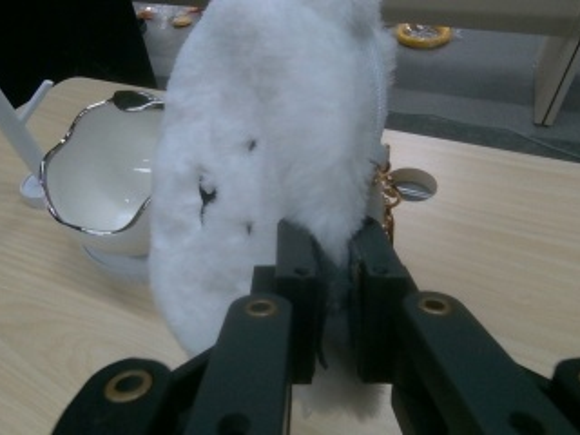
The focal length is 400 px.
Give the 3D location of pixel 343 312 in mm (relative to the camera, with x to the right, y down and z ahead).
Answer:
(13, 23, 94)

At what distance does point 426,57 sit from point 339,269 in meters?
2.096

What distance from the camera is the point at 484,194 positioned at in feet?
1.197

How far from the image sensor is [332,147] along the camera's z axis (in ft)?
0.307

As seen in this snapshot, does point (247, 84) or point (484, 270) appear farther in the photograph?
point (484, 270)

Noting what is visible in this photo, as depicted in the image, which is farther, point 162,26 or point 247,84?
point 162,26

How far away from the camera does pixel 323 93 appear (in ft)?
0.308

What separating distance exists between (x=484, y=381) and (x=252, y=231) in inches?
3.33

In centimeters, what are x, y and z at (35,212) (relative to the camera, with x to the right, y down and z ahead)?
(-26.2, -0.5, 40.2)

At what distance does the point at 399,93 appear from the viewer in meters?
1.718

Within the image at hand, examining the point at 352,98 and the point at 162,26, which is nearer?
the point at 352,98

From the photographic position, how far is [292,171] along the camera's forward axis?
100mm

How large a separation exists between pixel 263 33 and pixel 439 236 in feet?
0.905

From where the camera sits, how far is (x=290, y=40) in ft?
0.321

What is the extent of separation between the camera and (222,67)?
0.410 ft

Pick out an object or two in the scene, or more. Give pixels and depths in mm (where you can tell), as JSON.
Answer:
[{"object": "gold chain", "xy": [388, 193]}, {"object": "white fur", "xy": [267, 153], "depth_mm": 112}]

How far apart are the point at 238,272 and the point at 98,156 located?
26.1 centimetres

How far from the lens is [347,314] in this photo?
9.4 cm
